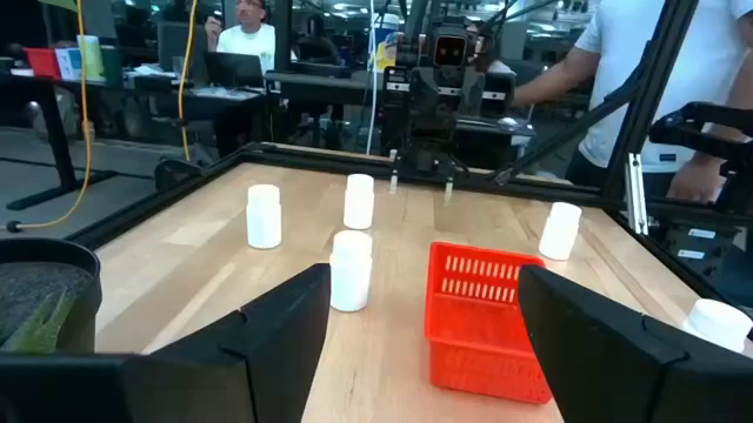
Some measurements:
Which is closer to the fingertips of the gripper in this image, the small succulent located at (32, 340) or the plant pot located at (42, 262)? The small succulent
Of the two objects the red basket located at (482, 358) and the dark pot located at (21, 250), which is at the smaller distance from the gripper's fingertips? The red basket
